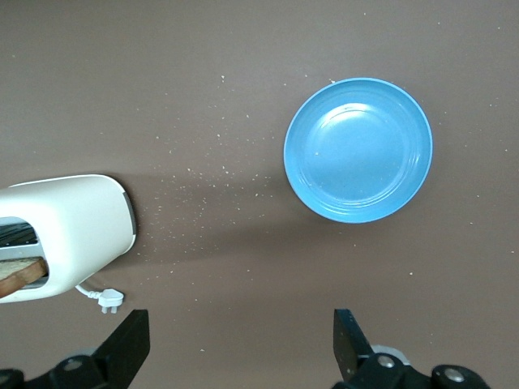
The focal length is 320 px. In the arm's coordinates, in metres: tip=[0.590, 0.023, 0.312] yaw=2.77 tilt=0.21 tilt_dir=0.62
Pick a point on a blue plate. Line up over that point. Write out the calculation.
Blue plate: pixel (359, 139)
Where the gripper would land: (280, 183)
Offset right in the image ≈ 0.112 m
Offset up in the image ≈ 0.065 m
Image right, in the arm's axes = (cos(yaw), sin(yaw)) = (cos(2.77), sin(2.77)) = (-0.932, 0.363)
Image up, in the arm's axes = (-sin(yaw), cos(yaw)) = (-0.363, -0.932)
Move = offset right × image right + offset up × image up = 0.112 × (-0.932, 0.363) + 0.065 × (-0.363, -0.932) = (-0.128, -0.020) m
Target = tip + move = (0.590, 0.023) + (-0.128, -0.020) = (0.462, 0.003) m
Distance to move = √((-0.128)² + (-0.020)²) = 0.130 m
Lined up to begin with (within 0.02 m)? 0.130 ≥ 0.02, so no
